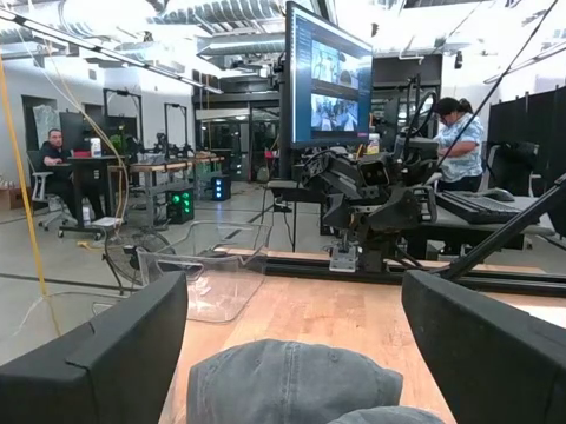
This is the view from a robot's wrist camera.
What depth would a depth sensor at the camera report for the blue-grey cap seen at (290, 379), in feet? 1.0
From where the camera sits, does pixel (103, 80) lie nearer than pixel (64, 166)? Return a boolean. false
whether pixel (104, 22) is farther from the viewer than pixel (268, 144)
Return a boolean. false
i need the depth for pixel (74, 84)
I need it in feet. 17.5
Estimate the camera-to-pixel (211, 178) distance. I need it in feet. 17.4
